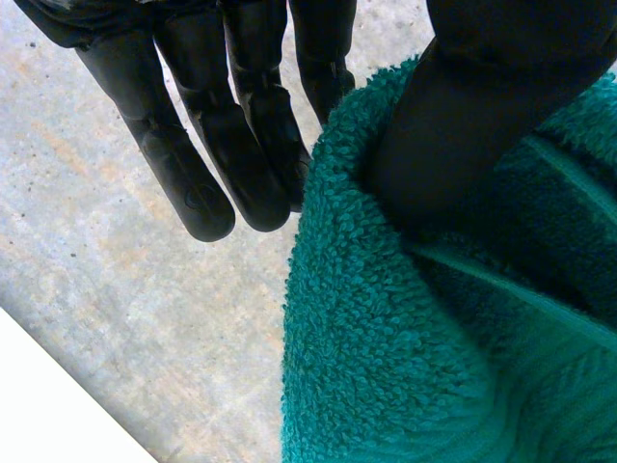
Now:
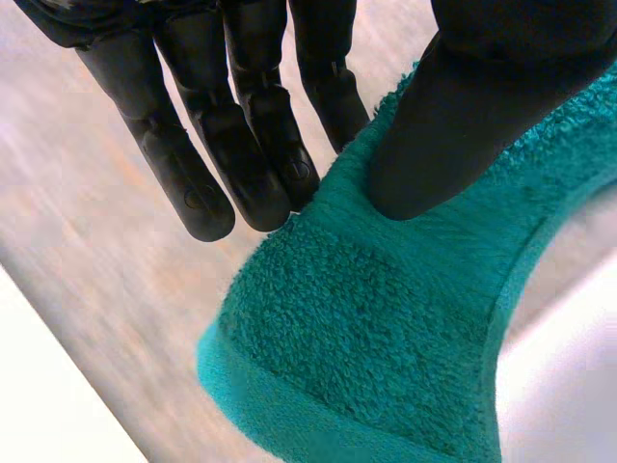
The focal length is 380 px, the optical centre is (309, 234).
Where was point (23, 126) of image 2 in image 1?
out of view
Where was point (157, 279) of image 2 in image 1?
[110, 257]
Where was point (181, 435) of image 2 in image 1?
[151, 401]
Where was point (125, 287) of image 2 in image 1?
[80, 268]
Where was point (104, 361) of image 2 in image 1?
[68, 340]
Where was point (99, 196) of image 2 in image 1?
[42, 182]
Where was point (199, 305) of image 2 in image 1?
[154, 278]
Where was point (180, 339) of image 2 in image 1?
[140, 312]
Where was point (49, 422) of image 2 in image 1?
[22, 401]
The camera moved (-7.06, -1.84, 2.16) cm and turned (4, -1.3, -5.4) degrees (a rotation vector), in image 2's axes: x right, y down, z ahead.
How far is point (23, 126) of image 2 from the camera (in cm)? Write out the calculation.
Same point in image 1: out of view, so can't triangulate
Depth by eye ~ 55.7 cm
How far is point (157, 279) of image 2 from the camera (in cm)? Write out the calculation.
Same point in image 1: (110, 257)
Lens distortion: small
Corrected for the turn = (110, 257) rotated by (-4, 1.3, 5.4) degrees = (117, 265)
Shift in x = 117 - 157 = -40 px
Pixels from centre = 117 - 309 = -192 px
Depth = (focal length * move right - pixels from centre * move ahead) / shift = (380 * (-7.06) - (-192) * 2.16) / (-40) = (-2682.8 - (-414.72)) / (-40) = -2268.08 / (-40) = 56.7 cm
